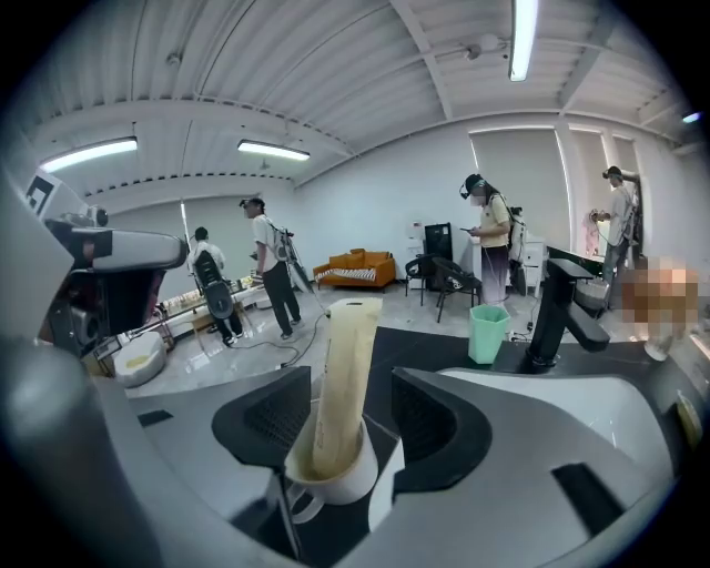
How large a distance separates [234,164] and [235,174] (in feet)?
1.409

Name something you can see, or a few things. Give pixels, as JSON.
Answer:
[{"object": "white cup", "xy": [332, 474]}, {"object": "toothbrush", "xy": [342, 365]}]

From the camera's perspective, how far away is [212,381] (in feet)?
4.116

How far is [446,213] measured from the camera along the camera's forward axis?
7.772 feet

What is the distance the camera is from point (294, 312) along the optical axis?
208.7 cm

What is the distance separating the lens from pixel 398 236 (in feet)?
9.607

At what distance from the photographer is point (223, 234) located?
2.916 metres

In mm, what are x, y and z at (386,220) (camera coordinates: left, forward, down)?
(-638, 2952, -1220)

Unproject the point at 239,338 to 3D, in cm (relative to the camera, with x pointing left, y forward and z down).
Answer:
(159.2, 204.6, 74.6)

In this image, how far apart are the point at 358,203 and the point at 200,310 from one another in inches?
138.84

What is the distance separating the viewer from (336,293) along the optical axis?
3267 millimetres

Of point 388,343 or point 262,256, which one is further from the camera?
point 262,256

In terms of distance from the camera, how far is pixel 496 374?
21.5cm

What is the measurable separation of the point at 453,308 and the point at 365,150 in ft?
9.801

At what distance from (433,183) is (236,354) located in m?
3.718

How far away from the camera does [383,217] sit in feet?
9.758

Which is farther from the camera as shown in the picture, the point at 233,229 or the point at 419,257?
the point at 233,229
